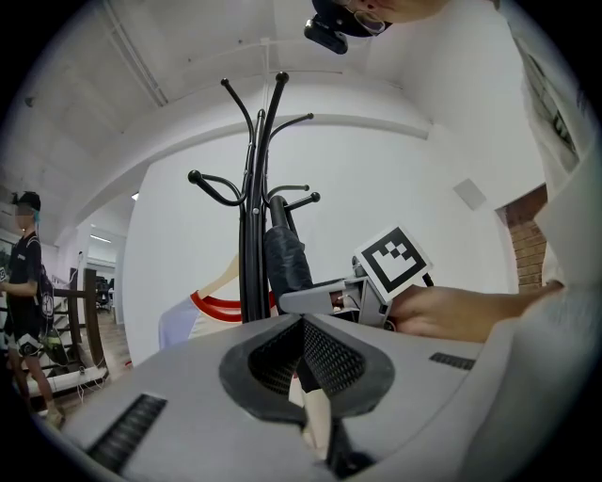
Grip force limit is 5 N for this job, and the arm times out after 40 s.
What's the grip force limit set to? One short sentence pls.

The grip force limit is 5 N.

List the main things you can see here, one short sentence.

A black coat stand, a garment on a hanger, a black and white square marker, a grey gripper, a person's arm and someone standing at the left.

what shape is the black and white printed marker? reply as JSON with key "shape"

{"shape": "square"}

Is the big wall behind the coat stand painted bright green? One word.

No

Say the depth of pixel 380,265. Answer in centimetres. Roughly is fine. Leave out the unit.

13

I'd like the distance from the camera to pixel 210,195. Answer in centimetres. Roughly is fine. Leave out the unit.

21

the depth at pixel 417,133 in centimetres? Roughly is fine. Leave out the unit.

78

